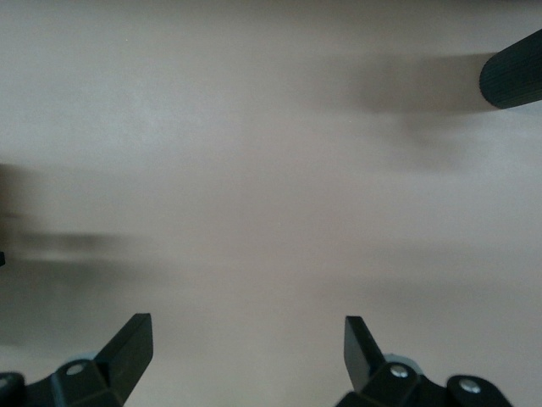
Along the viewing direction, how far away is the spot at <424, 67>?
21.8 inches

Range to the spot at <301, 57>?
22.0 inches

Could you check which is nearer to the camera, the spot at <257, 30> or the spot at <440, 394>?
the spot at <440, 394>

Please tell me the depth of the spot at <317, 53> as seen from the camera.
21.9 inches

Please report the distance between the lens and the spot at <466, 62>.
21.6 inches

Distance, the spot at <317, 53> to the spot at <424, 67>?
7.3 inches

